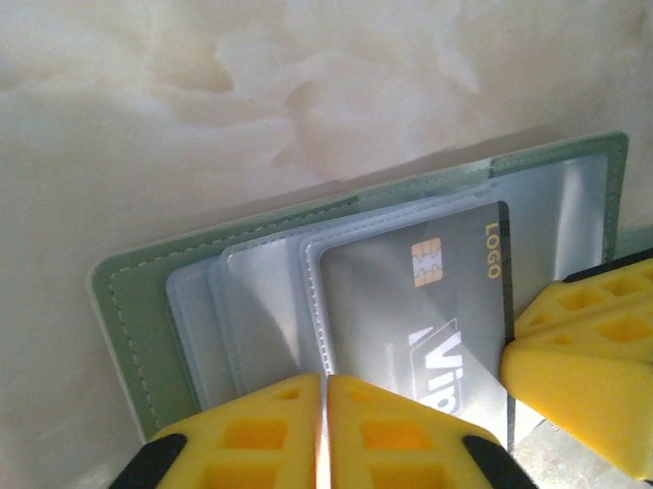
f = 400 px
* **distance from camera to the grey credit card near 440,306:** 104 millimetres
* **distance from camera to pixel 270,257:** 84 millimetres
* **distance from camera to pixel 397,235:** 95 millimetres
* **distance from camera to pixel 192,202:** 80 millimetres
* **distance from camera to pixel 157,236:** 79 millimetres
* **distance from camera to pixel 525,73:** 118 millimetres
